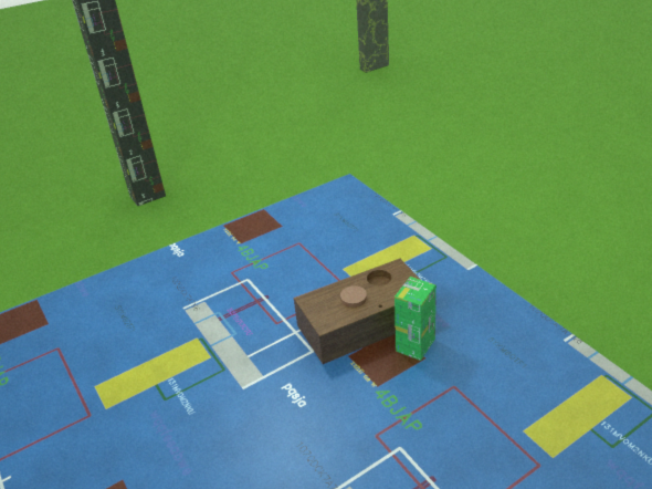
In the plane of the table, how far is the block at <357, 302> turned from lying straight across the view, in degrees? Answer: 25
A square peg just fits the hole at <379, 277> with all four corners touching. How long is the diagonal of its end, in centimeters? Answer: 3
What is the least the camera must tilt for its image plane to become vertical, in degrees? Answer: 37
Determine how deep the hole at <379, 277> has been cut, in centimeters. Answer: 1
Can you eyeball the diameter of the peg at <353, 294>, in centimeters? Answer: 3
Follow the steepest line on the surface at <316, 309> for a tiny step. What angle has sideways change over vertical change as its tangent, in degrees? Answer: 90
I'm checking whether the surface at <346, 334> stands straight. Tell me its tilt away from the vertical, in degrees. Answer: 0
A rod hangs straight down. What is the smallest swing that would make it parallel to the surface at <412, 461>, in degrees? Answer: 90
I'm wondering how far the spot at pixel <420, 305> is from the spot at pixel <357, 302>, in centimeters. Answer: 10
